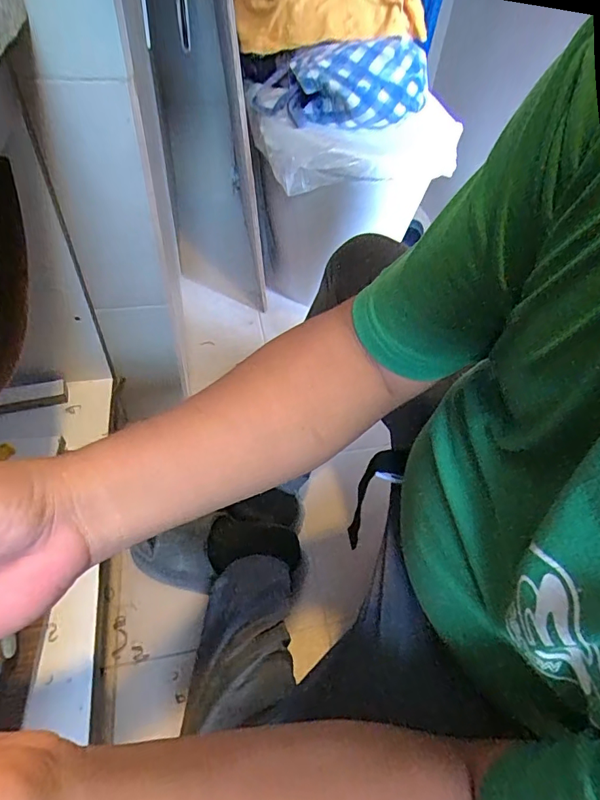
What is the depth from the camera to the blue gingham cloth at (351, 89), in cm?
81.3
